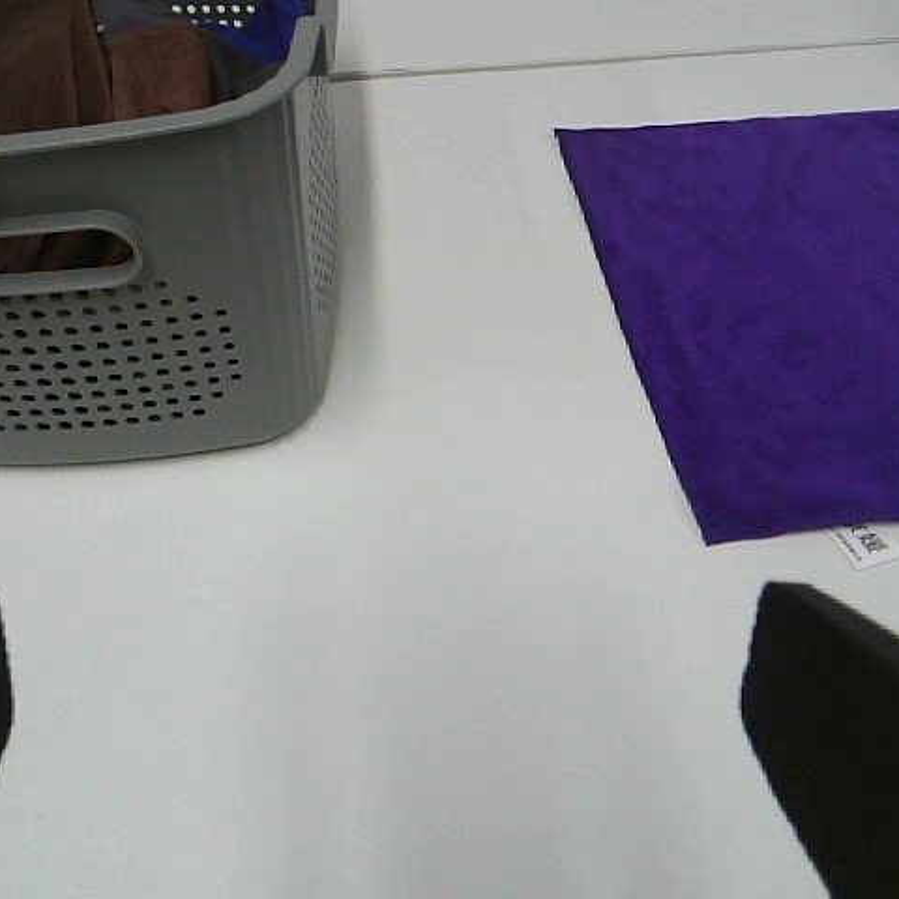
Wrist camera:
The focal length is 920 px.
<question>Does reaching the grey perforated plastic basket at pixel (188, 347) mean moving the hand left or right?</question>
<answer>Left, no doubt.</answer>
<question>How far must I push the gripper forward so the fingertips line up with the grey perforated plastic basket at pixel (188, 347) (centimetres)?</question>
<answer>That'd be 28.7 cm.</answer>
